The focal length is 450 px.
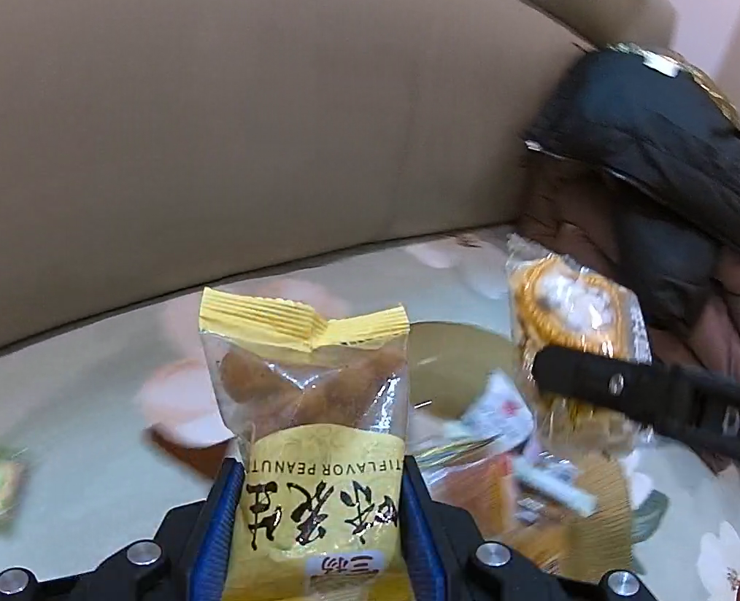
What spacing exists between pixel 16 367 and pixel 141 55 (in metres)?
0.24

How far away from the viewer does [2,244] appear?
21.9cm

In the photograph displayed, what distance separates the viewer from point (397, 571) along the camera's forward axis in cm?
9.7

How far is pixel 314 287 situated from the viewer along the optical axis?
43.0cm

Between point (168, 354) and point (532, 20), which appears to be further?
point (532, 20)

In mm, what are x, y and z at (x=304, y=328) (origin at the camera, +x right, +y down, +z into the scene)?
(-17, 7, 117)

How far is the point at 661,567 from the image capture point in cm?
32.4

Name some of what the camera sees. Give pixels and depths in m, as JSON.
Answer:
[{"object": "beige sofa backrest", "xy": [97, 147], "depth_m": 0.237}]

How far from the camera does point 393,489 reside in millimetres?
100

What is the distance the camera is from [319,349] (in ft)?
0.38

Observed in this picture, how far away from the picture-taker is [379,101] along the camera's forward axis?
0.38 meters

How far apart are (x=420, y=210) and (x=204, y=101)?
0.29m

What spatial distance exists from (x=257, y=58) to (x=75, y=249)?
0.18 meters

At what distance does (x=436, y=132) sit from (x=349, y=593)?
1.426 ft

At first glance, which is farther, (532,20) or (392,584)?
(532,20)

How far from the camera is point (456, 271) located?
54.7 centimetres

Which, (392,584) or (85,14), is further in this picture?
(85,14)

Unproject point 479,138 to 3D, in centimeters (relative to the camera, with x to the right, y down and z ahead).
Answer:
(13.0, -18.9, 49.6)
